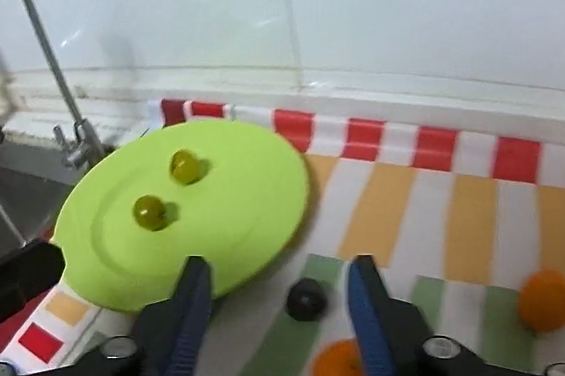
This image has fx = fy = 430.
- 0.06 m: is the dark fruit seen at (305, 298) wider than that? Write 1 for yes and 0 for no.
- 0
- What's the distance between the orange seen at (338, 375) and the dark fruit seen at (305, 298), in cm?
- About 5.9 cm, straight-line.
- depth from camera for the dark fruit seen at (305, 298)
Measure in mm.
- About 247 mm.
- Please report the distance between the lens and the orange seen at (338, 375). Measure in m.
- The camera is 0.195 m from the orange seen at (338, 375).
